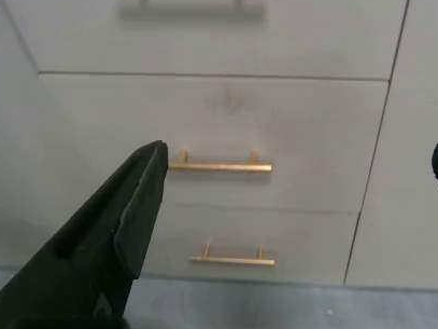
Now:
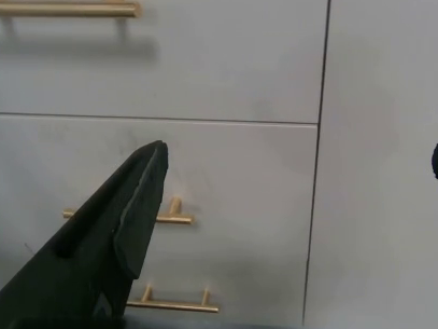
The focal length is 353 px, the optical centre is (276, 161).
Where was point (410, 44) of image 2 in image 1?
out of view
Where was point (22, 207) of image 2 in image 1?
[113, 165]
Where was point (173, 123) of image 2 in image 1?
[266, 80]
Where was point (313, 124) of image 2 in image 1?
[385, 81]
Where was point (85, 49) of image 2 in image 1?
[205, 14]
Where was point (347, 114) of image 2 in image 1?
[413, 70]
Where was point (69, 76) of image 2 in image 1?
[185, 38]
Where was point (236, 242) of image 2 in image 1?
[298, 195]
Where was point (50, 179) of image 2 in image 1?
[146, 136]
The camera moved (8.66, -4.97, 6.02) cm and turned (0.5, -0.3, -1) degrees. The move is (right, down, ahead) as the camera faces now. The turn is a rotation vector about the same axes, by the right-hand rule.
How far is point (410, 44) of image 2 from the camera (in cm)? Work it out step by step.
Match in image 1: out of view, so can't triangulate
Depth ≈ 26.8 cm
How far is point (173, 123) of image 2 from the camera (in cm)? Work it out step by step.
Match in image 1: (266, 80)
Lens distortion: small
Corrected for the turn = (266, 80) rotated by (-0.5, 0.3, 1) degrees = (269, 83)
Disparity in x = 269 − 173 = 96 px
Pixels from centre = 269 − 276 = -7 px
Depth = (focal length × move right − pixels from centre × move ahead) / disparity = (353 × 8.66 − (-7) × 6.02) / 96 = (3056.98 − (-42.14)) / 96 = 3099.12 / 96 = 32.3 cm
